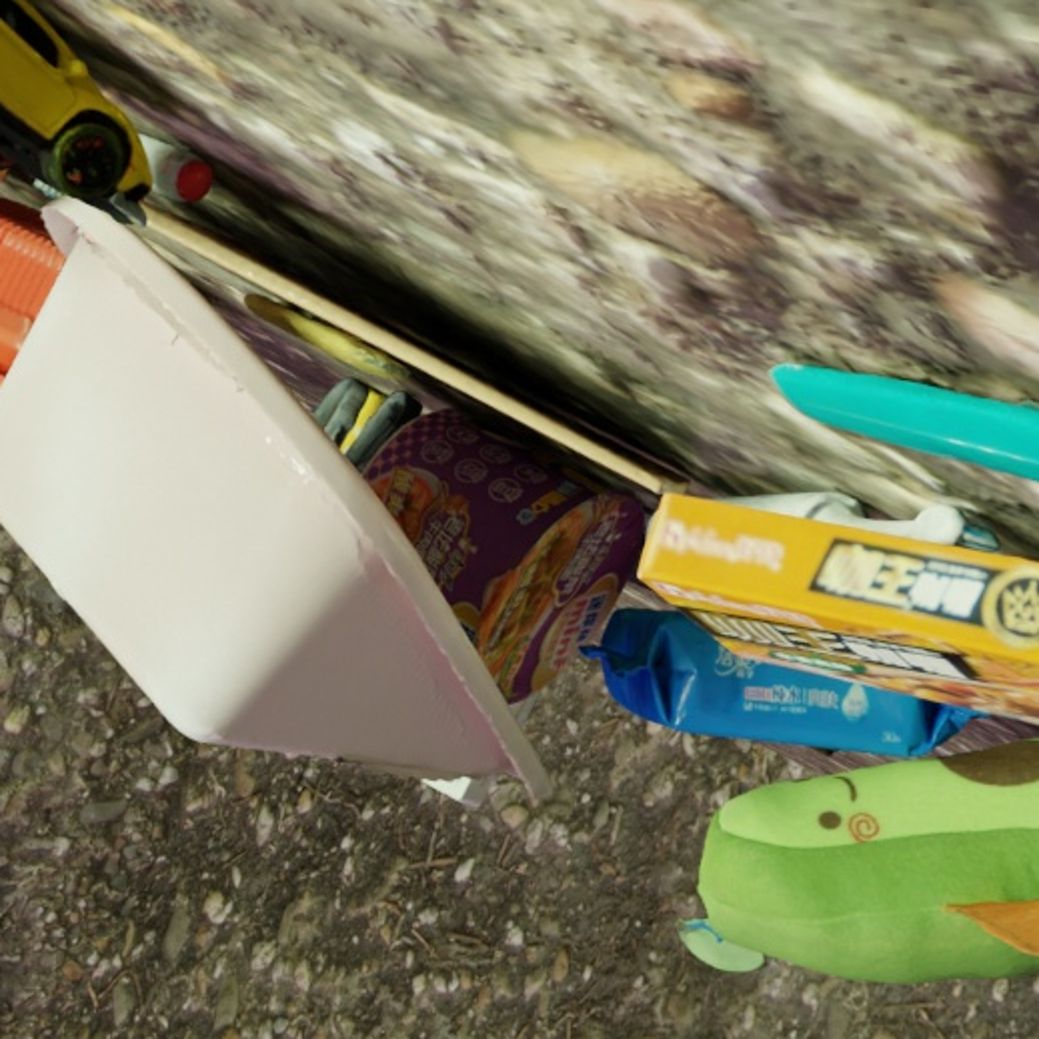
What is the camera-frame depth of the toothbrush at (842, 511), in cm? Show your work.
Opposite edges: (721, 502), (994, 537)
Actual span across the view ≈ 8.3 cm
Span in pixels = √((994 - 721)² + (537 - 502)²) = 275 px
Focal length ≈ 1840 px
Distance from the camera = focal length · actual span / span in pixels = 1840 · 8.3 / 275 = 55.5 cm
